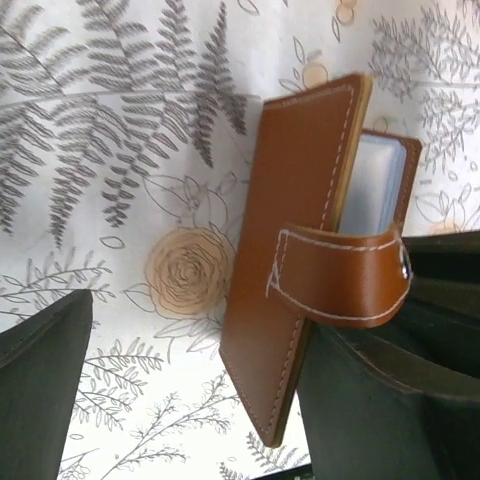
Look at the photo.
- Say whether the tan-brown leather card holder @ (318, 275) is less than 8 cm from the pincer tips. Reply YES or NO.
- YES
